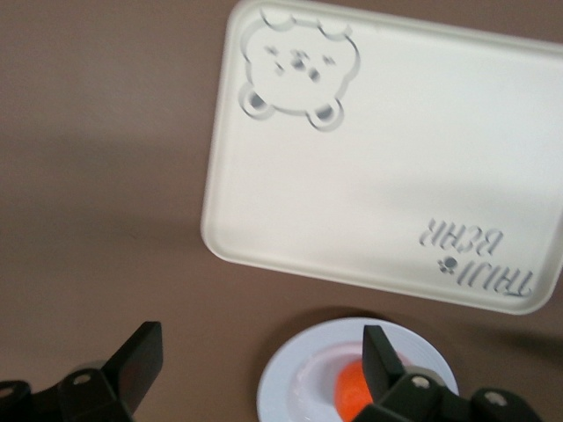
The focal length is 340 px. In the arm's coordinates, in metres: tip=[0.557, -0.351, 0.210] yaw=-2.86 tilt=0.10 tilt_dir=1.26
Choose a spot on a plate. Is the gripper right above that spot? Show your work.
Plate: at (290, 379)
Going straight down, the gripper lands at: (285, 238)
Offset right in the picture ~ 0.003 m
Offset up in the picture ~ -0.160 m
Picture right, in the arm's axes = (cos(yaw), sin(yaw)) = (cos(-2.86), sin(-2.86)) = (-0.961, -0.278)
Picture up, in the arm's axes = (-sin(yaw), cos(yaw)) = (0.278, -0.961)
Move = offset right * picture right + offset up * picture up = 0.003 * (-0.961, -0.278) + (-0.160) * (0.278, -0.961) = (-0.047, 0.153) m
Target = tip + move = (0.557, -0.351) + (-0.047, 0.153) = (0.510, -0.198) m
Distance to move = sqrt((-0.047)**2 + 0.153**2) = 0.160 m
Lined up (within 0.02 m)? 0.160 >= 0.02, so no
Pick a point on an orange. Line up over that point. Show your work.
Orange: at (351, 390)
Going straight down, the gripper lands at: (285, 238)
Offset right in the picture ~ 0.068 m
Offset up in the picture ~ -0.155 m
Picture right, in the arm's axes = (cos(yaw), sin(yaw)) = (cos(-2.86), sin(-2.86)) = (-0.961, -0.278)
Picture up, in the arm's axes = (-sin(yaw), cos(yaw)) = (0.278, -0.961)
Move = offset right * picture right + offset up * picture up = 0.068 * (-0.961, -0.278) + (-0.155) * (0.278, -0.961) = (-0.108, 0.130) m
Target = tip + move = (0.557, -0.351) + (-0.108, 0.130) = (0.449, -0.221) m
Distance to move = sqrt((-0.108)**2 + 0.130**2) = 0.169 m
Lined up before the move (within 0.02 m)? 0.169 >= 0.02, so no
